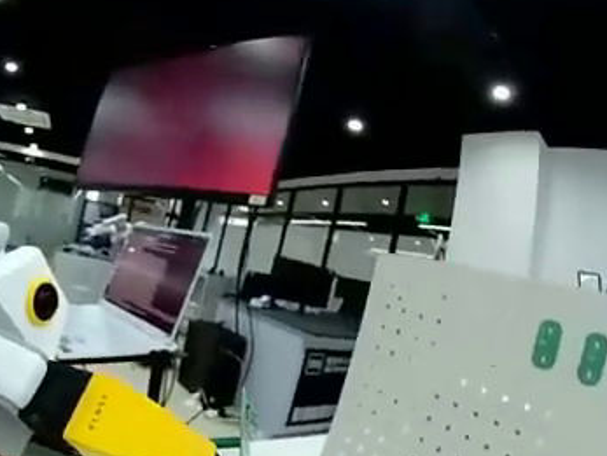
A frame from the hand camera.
the point at (74, 215) or the point at (424, 207) farther away: The point at (74, 215)
the point at (265, 234) depth value: 5.68 m
the point at (478, 376) z distance from camera: 0.32 m
